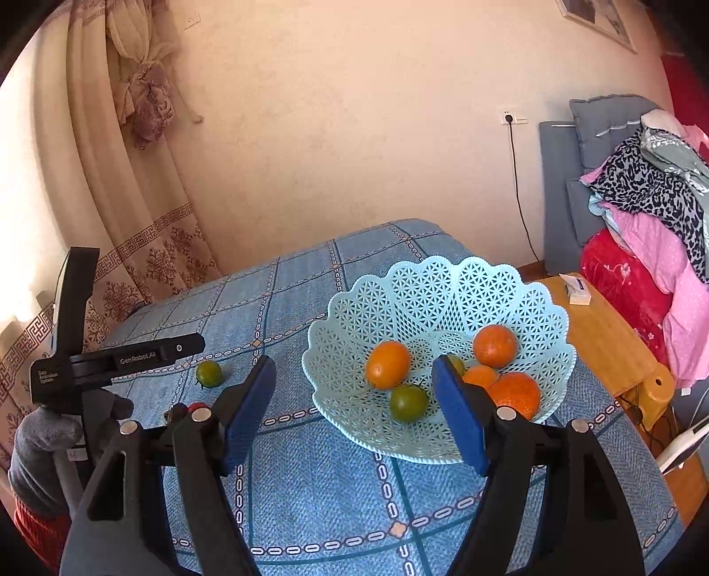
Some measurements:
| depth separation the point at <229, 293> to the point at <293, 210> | 0.62 meters |
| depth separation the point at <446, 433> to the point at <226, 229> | 0.95 meters |
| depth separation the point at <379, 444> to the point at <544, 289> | 0.05 meters |
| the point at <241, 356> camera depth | 0.33 meters |
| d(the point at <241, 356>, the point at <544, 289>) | 0.35 meters |
